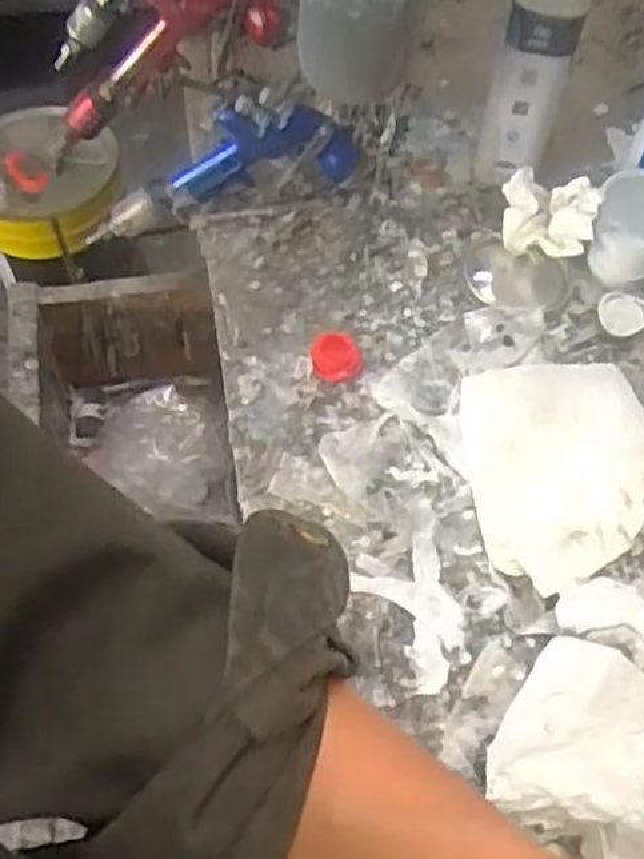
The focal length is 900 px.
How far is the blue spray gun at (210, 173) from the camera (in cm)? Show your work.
Edges: (90, 235), (357, 170)
Real size ≈ 25.1 cm
Size in pixels = √((357 - 90)² + (235 - 170)²) = 275 px
Depth = focal length × real size / size in pixels = 900 × 25.1 / 275 = 82.1 cm
